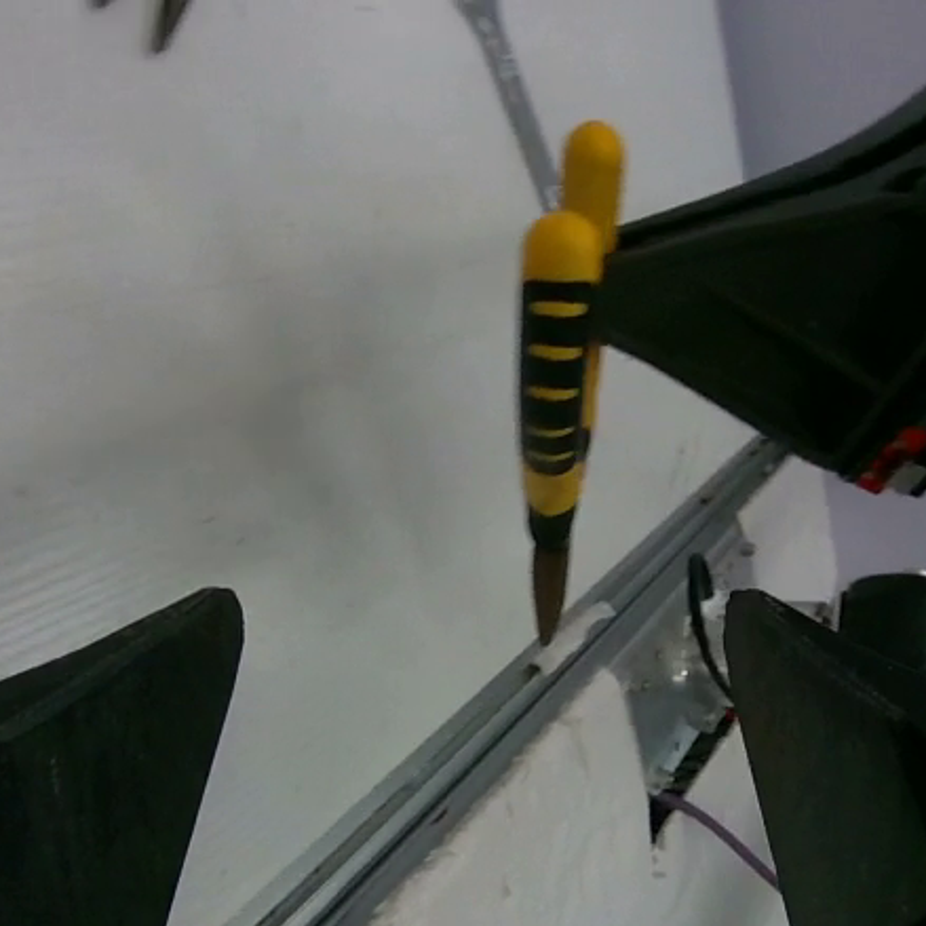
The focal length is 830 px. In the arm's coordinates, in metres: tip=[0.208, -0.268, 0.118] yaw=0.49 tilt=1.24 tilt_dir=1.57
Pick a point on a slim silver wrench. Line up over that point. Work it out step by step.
Slim silver wrench: at (532, 136)
Spot straight below the gripper: (116, 608)
Gap right in the image ≈ 0.189 m
Gap up in the image ≈ 0.222 m
Image right, in the arm's axes = (cos(yaw), sin(yaw)) = (cos(0.49), sin(0.49)) = (0.882, 0.471)
Image up, in the arm's axes = (-sin(yaw), cos(yaw)) = (-0.471, 0.882)
Move = gap right · image right + gap up · image up = 0.189 · (0.882, 0.471) + 0.222 · (-0.471, 0.882) = (0.062, 0.285) m
Goal = tip + move = (0.208, -0.268) + (0.062, 0.285) = (0.270, 0.017) m
Distance to move = √(0.062² + 0.285²) = 0.292 m
Lined up before the move (within 0.02 m)? 0.292 ≥ 0.02, so no
